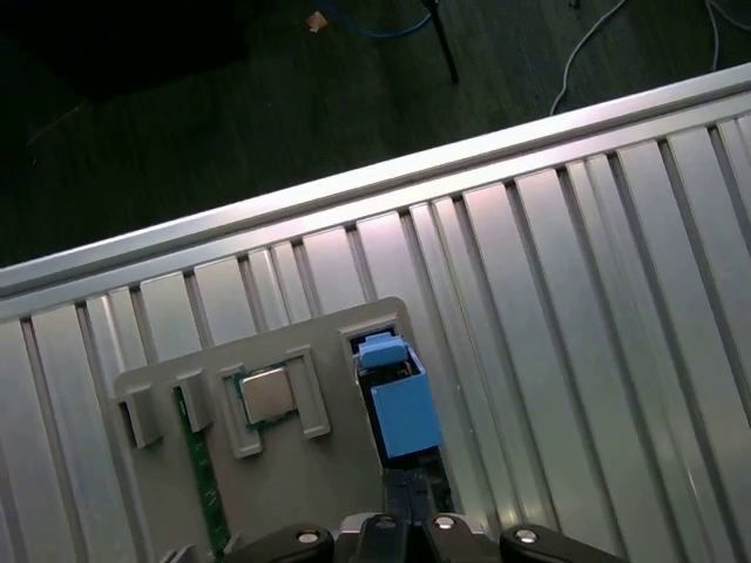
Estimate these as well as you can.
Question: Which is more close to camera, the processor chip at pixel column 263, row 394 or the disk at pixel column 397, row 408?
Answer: disk

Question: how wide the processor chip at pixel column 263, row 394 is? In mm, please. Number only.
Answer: 30

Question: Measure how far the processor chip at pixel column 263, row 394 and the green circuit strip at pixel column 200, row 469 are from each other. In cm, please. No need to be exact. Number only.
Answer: 6

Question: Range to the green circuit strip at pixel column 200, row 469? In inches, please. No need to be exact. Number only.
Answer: 11

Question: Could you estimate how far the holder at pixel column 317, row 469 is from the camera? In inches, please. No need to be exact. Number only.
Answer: 12

